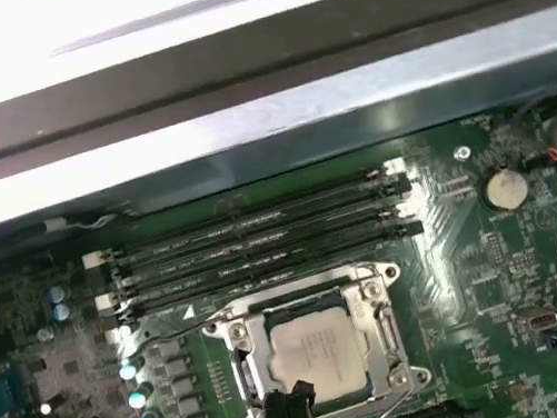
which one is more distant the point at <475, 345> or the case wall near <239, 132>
point at <475, 345>
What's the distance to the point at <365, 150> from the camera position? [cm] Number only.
22.4
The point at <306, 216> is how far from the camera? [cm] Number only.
22.1
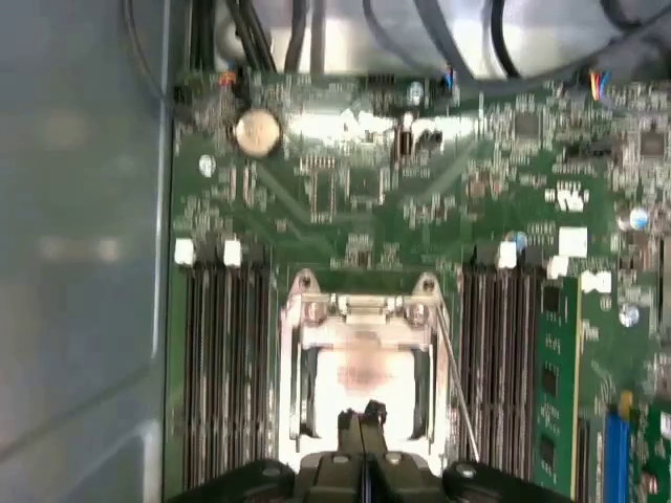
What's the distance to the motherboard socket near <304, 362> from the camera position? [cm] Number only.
18.5
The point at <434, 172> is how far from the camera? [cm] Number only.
19.0
